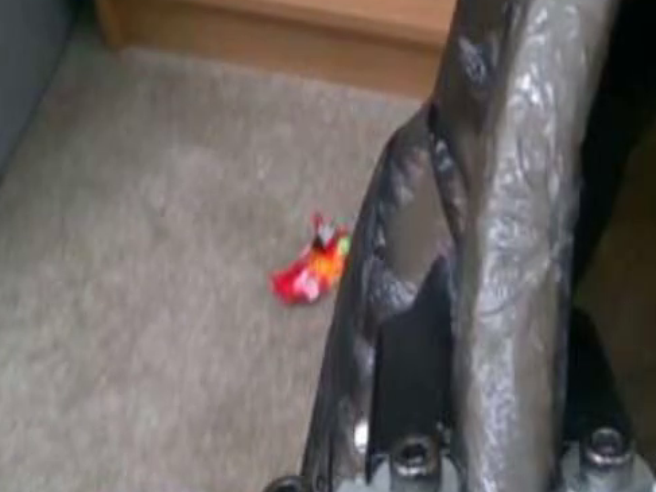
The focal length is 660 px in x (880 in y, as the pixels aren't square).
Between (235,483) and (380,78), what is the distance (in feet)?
1.204

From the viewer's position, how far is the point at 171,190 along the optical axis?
0.607 meters

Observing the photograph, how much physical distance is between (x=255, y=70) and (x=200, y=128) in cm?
9.5

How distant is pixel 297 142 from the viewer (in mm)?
643

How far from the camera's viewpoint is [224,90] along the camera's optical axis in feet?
2.291

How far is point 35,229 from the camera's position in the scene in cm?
58.4

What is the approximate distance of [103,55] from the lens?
73.7cm

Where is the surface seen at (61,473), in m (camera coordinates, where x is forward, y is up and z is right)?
(0.453, -0.111, -0.171)

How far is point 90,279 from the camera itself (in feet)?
1.804

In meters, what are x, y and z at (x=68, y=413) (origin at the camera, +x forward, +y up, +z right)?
(0.479, -0.086, -0.175)

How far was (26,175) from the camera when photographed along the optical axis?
624 millimetres

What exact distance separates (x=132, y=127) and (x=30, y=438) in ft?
0.867

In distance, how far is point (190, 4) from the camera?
72.8 centimetres

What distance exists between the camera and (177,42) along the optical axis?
2.469 ft

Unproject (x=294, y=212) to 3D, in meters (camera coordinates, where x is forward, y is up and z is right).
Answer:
(0.588, 0.022, -0.026)

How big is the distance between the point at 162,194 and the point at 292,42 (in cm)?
19.4
